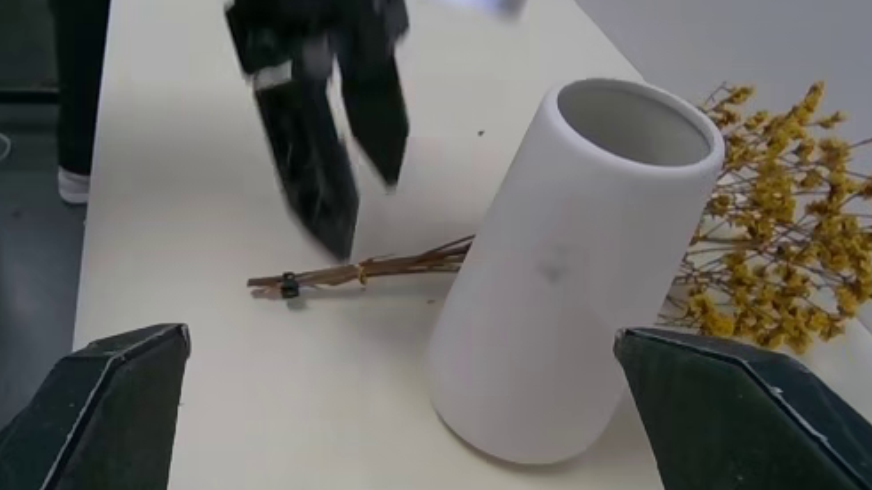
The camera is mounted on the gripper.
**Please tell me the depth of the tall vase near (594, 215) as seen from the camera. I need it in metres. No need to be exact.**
0.21 m

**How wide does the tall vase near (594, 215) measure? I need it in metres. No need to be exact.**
0.07 m

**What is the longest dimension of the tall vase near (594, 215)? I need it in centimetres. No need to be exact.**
15 cm

